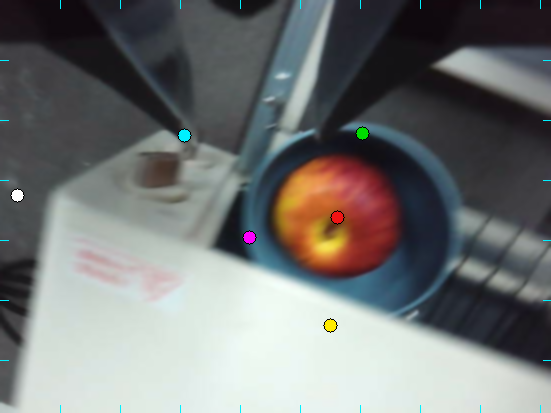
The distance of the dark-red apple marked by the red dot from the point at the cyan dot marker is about 5.3 inches.
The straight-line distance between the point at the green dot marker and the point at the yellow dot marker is 4.2 inches.
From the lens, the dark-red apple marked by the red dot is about 9.7 inches away.
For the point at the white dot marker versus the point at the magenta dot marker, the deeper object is the point at the white dot marker.
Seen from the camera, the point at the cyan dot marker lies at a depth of 5.0 inches.
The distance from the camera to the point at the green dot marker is 9.8 inches.
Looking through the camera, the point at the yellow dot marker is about 8.1 inches away.
